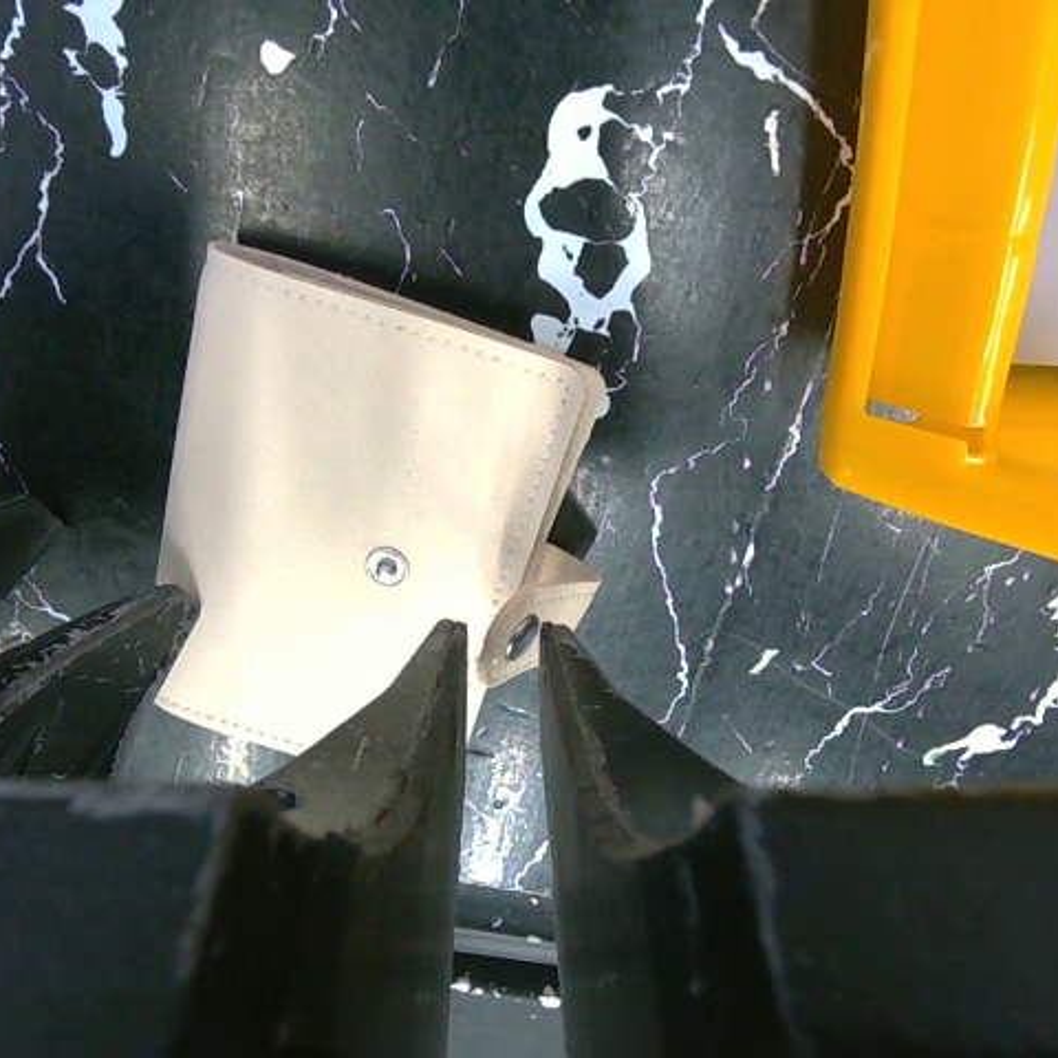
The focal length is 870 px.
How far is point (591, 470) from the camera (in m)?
0.187
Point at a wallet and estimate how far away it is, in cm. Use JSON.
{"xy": [378, 450], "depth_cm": 16.4}
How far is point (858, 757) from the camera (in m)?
0.220
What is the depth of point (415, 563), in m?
0.174
